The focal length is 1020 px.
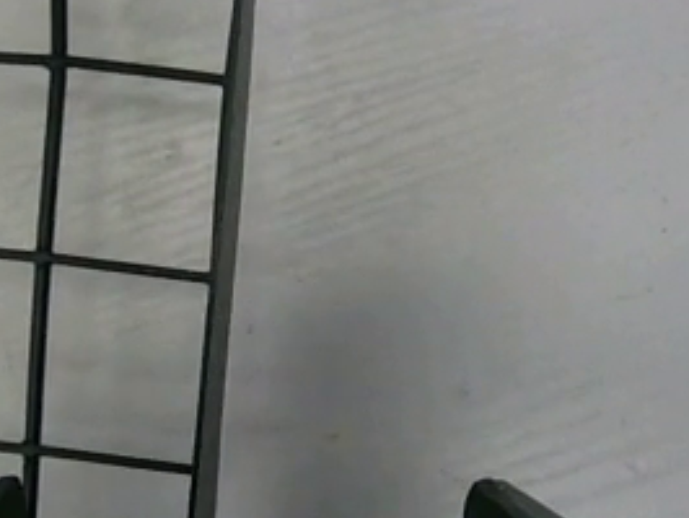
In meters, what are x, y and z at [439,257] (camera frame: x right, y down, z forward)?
(0.019, 0.000, 0.210)

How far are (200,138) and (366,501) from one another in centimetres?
8.1

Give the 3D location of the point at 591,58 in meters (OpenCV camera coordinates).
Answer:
(0.048, -0.039, 0.212)

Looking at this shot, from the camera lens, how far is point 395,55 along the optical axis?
8.28 inches

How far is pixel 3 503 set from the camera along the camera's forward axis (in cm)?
12.8

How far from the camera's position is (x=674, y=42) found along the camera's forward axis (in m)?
0.21

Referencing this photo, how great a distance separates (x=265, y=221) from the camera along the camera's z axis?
20.8 cm

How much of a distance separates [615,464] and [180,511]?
0.09m

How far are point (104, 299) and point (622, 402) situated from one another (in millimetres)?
108

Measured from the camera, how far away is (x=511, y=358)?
0.692ft

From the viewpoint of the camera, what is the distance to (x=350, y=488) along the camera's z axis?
0.21m

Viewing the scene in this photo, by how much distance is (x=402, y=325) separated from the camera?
210 millimetres

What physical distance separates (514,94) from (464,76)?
0.01m

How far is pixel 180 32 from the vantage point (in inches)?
8.06

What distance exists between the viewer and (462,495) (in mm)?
210

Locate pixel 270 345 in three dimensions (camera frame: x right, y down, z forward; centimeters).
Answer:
(-1.5, 1.8, 20.8)

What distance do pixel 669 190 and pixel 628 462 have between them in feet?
0.18

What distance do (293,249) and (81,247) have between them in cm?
4.3
